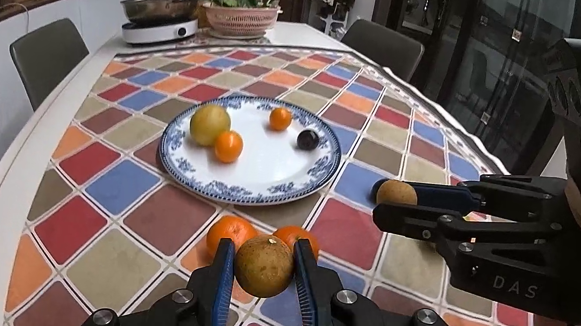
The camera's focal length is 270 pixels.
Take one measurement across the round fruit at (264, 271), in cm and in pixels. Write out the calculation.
True size ≈ 2.7 cm
Edge pixels: (264, 234), (264, 298)
Size in the image = 298 - 234 = 64 px
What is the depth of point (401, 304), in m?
0.189
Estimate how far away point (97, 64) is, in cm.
56.5
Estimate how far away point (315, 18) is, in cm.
203.5
